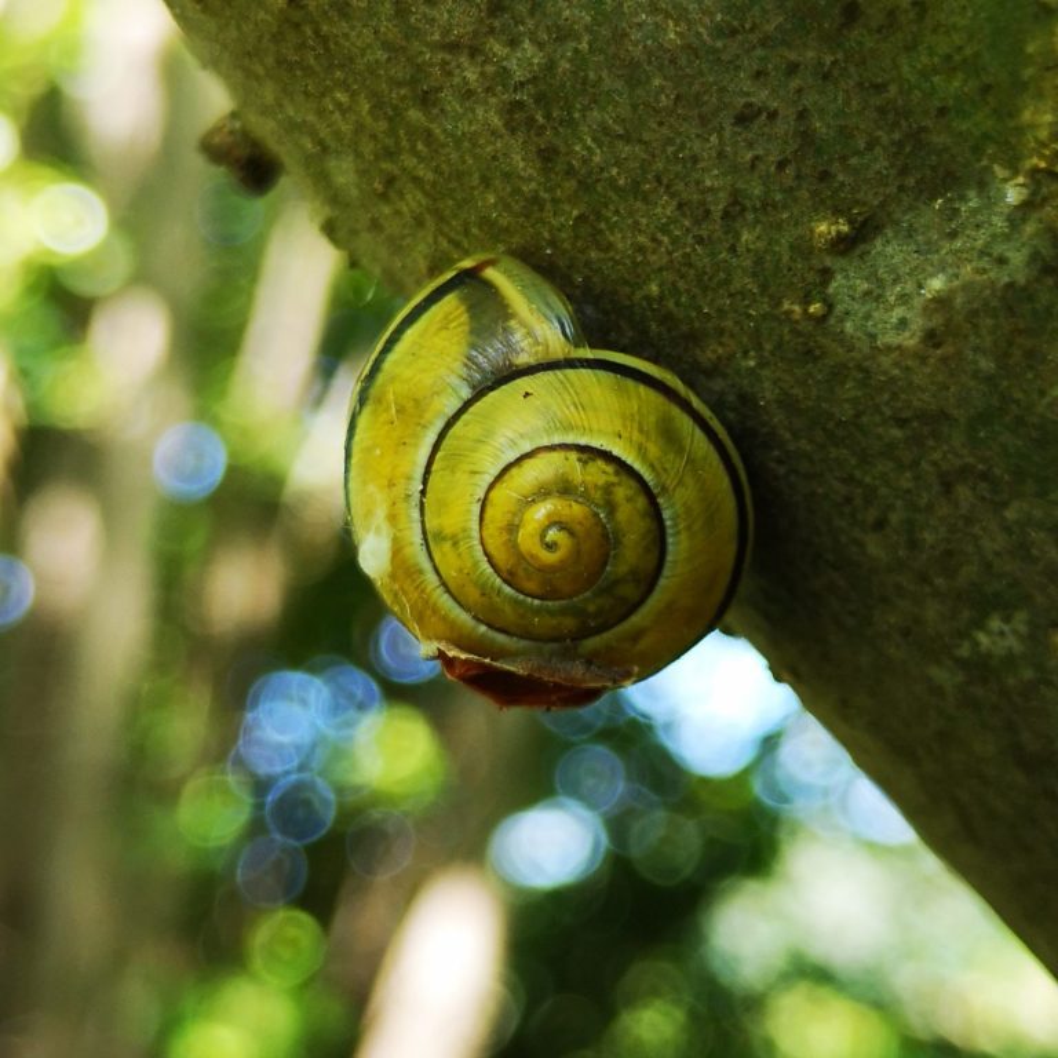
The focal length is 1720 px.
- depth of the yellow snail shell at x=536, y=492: 8.2 centimetres
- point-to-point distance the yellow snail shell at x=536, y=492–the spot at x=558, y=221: 1.3 centimetres
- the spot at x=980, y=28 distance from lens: 7.0 centimetres
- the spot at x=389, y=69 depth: 7.6 centimetres
